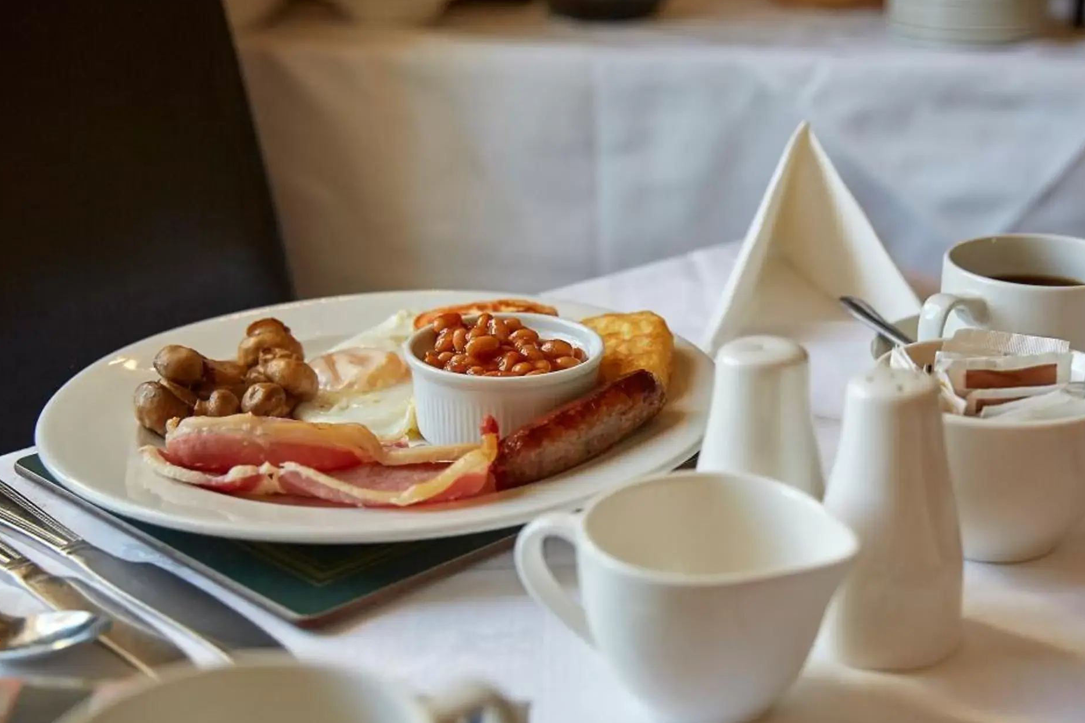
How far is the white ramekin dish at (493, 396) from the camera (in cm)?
81.3
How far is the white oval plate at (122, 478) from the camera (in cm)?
76.0
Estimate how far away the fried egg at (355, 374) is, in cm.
88.6
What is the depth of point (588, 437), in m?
0.777
